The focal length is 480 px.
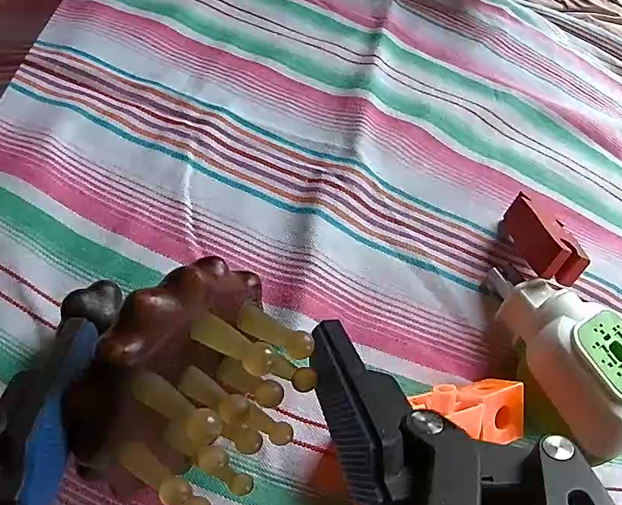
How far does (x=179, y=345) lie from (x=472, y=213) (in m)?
0.152

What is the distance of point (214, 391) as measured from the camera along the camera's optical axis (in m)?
0.099

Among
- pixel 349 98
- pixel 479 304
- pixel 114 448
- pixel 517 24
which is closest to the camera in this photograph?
pixel 114 448

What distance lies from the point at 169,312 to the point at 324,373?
3.8 centimetres

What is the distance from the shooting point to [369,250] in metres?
0.179

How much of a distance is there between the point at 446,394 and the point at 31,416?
114mm

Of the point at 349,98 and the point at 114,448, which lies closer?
the point at 114,448

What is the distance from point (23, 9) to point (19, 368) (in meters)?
0.148

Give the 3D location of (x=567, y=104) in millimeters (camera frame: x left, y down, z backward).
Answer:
(-182, -93, -280)

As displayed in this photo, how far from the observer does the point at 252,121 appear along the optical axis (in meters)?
0.192

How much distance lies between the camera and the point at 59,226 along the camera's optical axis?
0.471 ft

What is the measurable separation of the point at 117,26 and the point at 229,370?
0.586ft

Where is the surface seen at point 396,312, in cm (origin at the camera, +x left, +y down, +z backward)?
(-3.2, 2.2, -17.1)

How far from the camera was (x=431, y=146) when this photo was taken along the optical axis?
0.216 metres

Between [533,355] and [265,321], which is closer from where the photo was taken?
[265,321]

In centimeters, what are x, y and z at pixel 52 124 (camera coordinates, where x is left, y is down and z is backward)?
(10.0, -4.9, -16.0)

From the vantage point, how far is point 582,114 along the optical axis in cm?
28.1

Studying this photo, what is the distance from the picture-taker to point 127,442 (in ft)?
0.305

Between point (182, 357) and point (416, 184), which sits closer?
point (182, 357)

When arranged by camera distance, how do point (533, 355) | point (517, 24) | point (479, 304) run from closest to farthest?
point (533, 355) → point (479, 304) → point (517, 24)

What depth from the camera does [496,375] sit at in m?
0.172

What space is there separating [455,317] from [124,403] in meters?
0.129

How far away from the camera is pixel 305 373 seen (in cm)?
11.0
